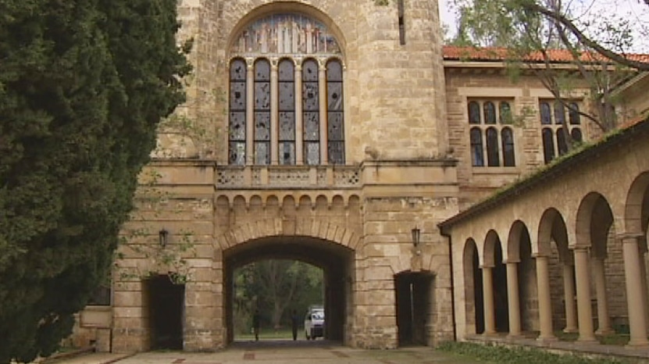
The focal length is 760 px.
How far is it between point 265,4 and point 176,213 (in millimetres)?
7184

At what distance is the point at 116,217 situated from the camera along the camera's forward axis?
1007cm

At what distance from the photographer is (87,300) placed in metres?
10.2

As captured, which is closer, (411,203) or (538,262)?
(538,262)

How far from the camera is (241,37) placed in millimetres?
24000

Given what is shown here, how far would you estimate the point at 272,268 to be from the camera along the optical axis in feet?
161

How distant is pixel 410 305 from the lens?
82.9ft

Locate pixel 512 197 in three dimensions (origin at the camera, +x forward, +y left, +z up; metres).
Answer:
(17.25, -4.29, -0.35)

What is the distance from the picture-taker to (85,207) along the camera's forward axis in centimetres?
911

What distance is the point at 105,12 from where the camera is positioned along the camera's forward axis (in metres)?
9.91

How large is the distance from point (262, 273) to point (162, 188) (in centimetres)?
2901

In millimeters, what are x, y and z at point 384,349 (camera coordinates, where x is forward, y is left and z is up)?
(21219, -1686, -4698)

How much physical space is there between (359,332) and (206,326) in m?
4.31

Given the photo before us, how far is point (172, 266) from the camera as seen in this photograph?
21281 millimetres

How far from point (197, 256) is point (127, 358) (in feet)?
11.1

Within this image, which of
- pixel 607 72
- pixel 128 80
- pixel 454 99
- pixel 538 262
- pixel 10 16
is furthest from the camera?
pixel 454 99

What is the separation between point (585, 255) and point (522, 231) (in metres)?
7.01

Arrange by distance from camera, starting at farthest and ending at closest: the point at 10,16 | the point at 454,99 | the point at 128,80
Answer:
the point at 454,99, the point at 128,80, the point at 10,16

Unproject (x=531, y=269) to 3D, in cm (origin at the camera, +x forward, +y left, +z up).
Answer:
(2189, -599, -254)

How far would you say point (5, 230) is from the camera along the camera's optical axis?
8125 millimetres

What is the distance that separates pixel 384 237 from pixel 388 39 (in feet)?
20.0

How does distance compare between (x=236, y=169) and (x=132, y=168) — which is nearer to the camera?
(x=132, y=168)
